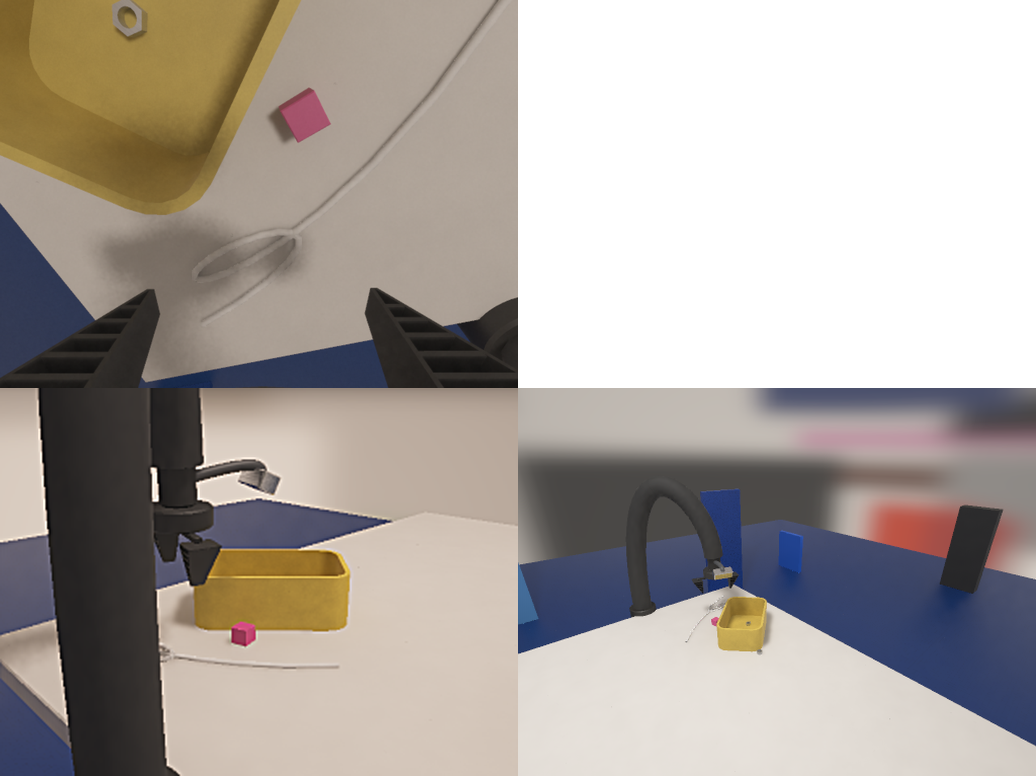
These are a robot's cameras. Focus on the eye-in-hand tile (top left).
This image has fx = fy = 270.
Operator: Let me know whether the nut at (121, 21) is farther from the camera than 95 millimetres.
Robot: Yes
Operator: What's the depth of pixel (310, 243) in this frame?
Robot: 228 millimetres
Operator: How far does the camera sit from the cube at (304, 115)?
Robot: 161 millimetres
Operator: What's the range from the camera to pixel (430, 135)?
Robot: 188 millimetres
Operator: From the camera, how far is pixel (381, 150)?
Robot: 189 millimetres
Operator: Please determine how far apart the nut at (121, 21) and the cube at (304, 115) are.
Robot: 117 millimetres
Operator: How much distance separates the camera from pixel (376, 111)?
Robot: 181 millimetres
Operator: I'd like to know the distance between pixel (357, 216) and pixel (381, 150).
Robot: 56 millimetres
